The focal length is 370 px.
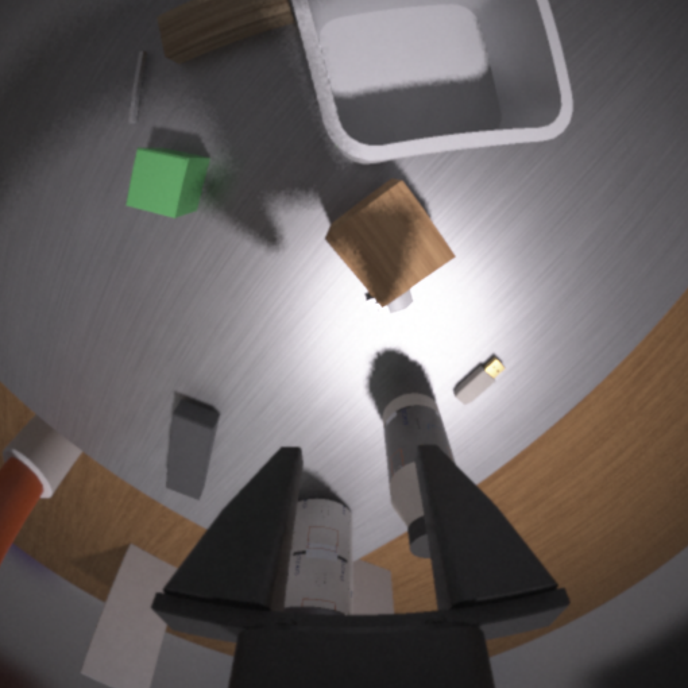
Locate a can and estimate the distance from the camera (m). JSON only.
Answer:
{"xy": [320, 559], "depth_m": 0.268}

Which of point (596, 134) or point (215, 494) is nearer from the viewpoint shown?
point (596, 134)

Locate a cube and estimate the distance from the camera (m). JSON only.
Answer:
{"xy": [389, 242], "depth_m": 0.176}

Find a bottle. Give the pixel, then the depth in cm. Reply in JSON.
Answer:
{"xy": [401, 441], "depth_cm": 23.4}

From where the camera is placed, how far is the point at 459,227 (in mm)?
217

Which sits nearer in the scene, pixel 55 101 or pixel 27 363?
pixel 55 101

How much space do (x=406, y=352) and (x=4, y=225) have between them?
0.363m

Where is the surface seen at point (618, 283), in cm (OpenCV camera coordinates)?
(21.4, -4.7, 22.7)

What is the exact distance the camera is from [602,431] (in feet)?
4.458

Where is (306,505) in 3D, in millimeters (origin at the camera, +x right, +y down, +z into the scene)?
(-36, 152, 322)

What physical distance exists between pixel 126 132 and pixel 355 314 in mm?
206

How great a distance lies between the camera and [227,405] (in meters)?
0.285

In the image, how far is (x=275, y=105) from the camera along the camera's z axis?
0.185 m

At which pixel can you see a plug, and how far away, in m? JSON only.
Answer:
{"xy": [391, 308], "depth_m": 0.233}

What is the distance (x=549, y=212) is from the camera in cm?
20.8

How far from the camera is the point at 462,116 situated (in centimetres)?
18.2

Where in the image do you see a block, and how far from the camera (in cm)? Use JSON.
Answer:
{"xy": [166, 181], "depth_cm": 17.4}

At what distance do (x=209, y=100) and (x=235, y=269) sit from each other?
4.48 inches

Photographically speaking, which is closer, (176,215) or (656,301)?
(176,215)

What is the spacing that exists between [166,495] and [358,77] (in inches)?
16.39

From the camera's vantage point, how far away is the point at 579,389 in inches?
10.70

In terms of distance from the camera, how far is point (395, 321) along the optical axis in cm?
24.8

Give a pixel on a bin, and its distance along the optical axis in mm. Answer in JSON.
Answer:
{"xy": [431, 58], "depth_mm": 166}
